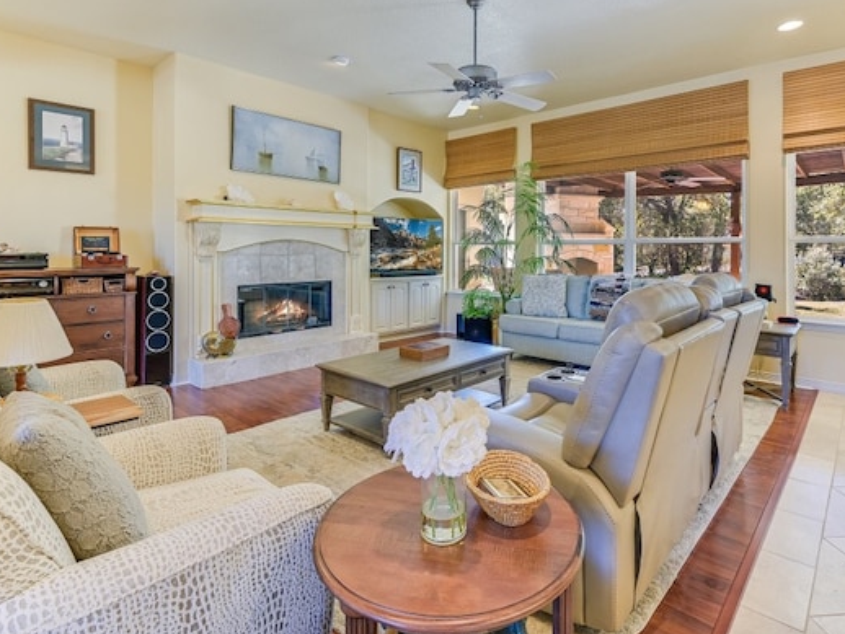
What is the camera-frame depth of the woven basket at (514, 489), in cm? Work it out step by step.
Edges: (475, 465), (534, 516)
Real size across the line of sight ≈ 20.7 cm
Size in the image = √((534 - 475)² + (516 - 465)²) = 78 px
Focal length ≈ 490 px
Distance from the camera = focal length · real size / size in the image = 490 · 20.7 / 78 = 130.0 cm
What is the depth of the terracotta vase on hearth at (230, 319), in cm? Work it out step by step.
Edges: (229, 303), (229, 339)
Real size across the line of sight ≈ 33.5 cm
Size in the image = 339 - 303 = 36 px
Distance from the camera = focal length · real size / size in the image = 490 · 33.5 / 36 = 456.0 cm
